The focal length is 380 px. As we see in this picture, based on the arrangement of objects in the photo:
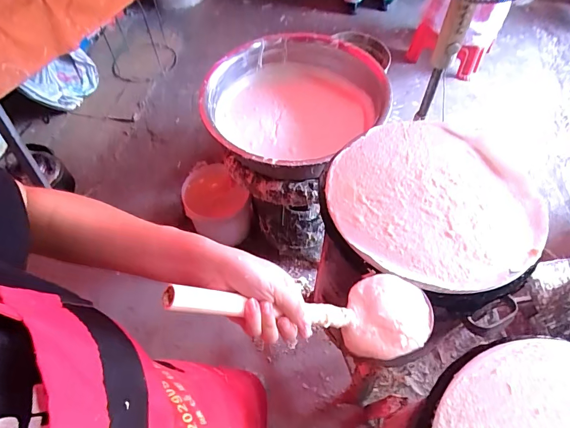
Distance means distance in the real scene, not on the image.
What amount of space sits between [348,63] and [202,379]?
40.09 inches

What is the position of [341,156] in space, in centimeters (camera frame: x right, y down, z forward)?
(11.6, -11.8, 76.7)

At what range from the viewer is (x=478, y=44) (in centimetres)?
240.8

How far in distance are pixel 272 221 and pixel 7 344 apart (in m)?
1.18

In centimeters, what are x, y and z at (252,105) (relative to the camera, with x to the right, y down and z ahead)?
(-10.6, -35.9, 124.6)

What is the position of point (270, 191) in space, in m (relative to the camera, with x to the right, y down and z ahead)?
(-0.043, -0.066, 1.075)

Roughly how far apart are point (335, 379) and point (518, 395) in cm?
89.8

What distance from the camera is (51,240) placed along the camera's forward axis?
349 mm

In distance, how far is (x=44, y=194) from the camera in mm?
361

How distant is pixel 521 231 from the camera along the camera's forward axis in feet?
2.14

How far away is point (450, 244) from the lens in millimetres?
631

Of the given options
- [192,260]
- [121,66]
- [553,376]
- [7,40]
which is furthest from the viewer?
[121,66]

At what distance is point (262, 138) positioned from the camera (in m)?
1.14

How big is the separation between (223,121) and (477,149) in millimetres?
723

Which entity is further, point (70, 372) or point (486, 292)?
point (486, 292)

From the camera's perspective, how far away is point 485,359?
532mm

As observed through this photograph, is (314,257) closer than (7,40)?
No

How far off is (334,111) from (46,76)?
1.50m

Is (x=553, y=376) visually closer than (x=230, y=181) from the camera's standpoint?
Yes

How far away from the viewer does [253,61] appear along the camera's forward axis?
1.26 m

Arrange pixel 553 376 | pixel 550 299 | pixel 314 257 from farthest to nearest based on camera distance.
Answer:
pixel 314 257 → pixel 550 299 → pixel 553 376

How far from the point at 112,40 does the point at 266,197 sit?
70.29 inches

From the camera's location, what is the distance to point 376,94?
1190 millimetres
